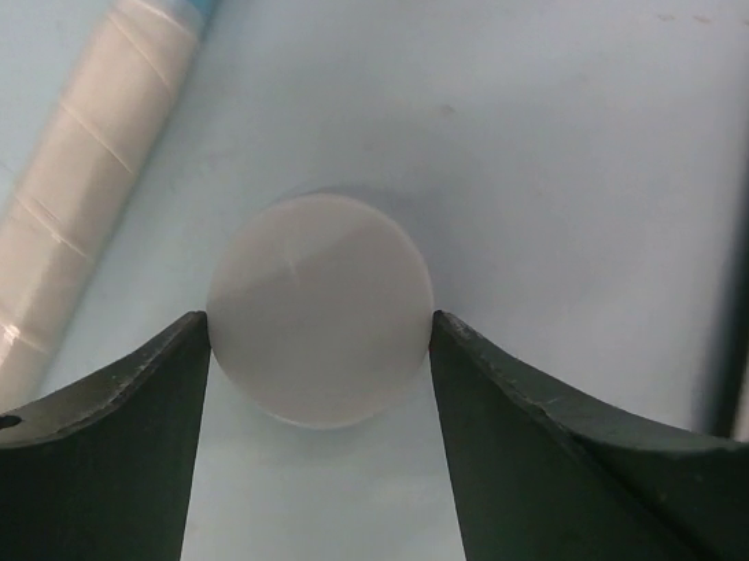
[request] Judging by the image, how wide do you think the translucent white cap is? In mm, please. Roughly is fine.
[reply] about 59 millimetres
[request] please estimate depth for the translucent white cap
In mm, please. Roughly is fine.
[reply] about 140 millimetres
